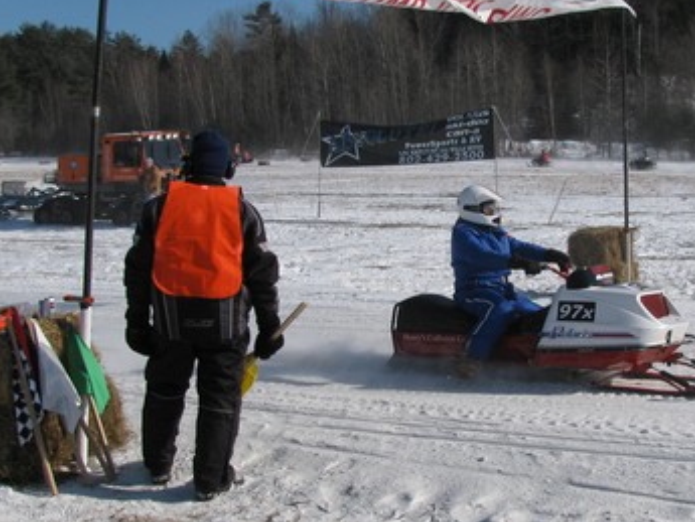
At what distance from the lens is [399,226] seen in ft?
76.8

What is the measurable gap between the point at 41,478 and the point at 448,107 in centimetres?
6661

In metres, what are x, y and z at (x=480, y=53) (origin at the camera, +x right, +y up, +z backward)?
(8.77, 13.66, -70.18)

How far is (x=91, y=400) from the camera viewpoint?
17.9 ft

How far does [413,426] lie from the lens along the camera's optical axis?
6.36 metres

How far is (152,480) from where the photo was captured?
216 inches

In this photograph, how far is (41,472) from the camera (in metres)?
5.50

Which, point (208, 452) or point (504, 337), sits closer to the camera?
point (208, 452)

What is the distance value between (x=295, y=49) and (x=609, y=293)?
250 ft

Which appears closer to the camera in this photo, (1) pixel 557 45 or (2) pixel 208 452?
(2) pixel 208 452

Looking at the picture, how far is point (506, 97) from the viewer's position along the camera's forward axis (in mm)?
70351

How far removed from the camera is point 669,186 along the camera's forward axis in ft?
122

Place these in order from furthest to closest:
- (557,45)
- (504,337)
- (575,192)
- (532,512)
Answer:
(557,45) → (575,192) → (504,337) → (532,512)

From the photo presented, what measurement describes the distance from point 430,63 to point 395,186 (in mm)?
34122

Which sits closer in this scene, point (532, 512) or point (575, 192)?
point (532, 512)

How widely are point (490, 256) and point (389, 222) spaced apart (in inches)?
680

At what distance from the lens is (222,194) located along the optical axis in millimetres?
5070

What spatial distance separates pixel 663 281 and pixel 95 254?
33.4 feet

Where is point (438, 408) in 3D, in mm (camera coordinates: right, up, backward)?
(581, -944, -6778)

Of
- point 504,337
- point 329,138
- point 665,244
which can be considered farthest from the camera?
point 329,138

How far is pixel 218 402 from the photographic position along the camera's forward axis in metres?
5.23

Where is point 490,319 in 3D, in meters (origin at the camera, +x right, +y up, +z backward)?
(1.01, -0.41, -7.44)

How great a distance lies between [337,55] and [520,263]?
233 ft
